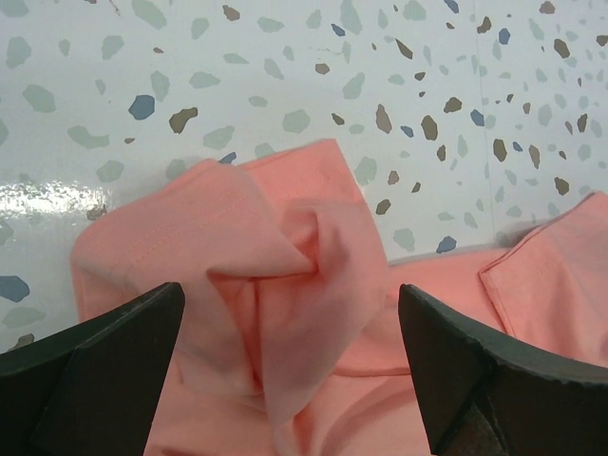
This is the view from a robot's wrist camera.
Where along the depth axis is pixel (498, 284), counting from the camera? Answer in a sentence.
The distance between the lens and pixel (498, 284) is 10.7 in.
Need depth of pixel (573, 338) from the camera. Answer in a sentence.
In this image, the depth of pixel (573, 338) is roughly 10.4 in.
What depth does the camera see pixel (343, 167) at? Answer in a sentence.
Measured from the camera, pixel (343, 167) is 9.6 in away.
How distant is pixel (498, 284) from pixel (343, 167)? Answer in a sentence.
The estimated distance from pixel (498, 284) to pixel (343, 167) is 5.7 in.
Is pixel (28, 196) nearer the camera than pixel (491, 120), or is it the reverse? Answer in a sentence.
Between pixel (28, 196) and pixel (491, 120), the one closer to the camera is pixel (28, 196).
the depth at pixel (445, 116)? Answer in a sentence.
The depth of pixel (445, 116) is 11.1 in.
